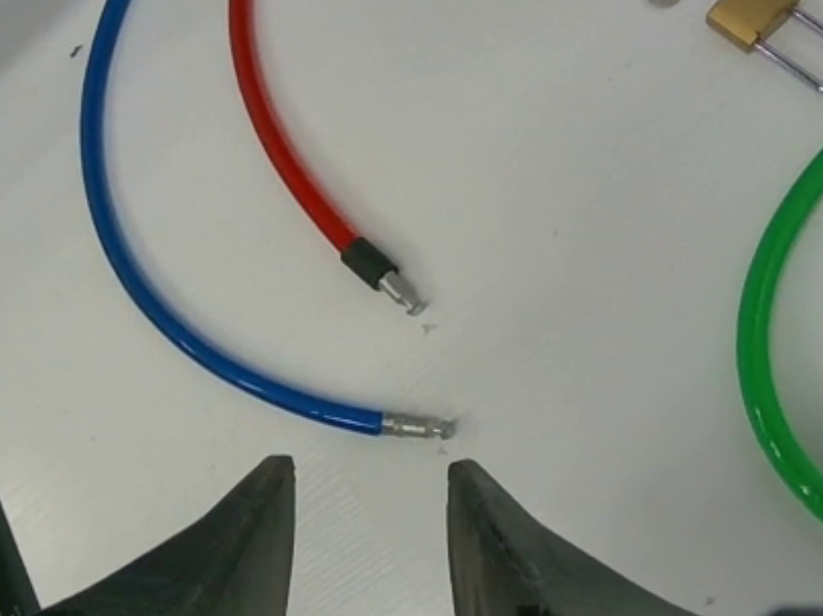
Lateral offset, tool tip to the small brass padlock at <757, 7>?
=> right by 17 cm
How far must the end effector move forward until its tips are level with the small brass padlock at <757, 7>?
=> 27 cm
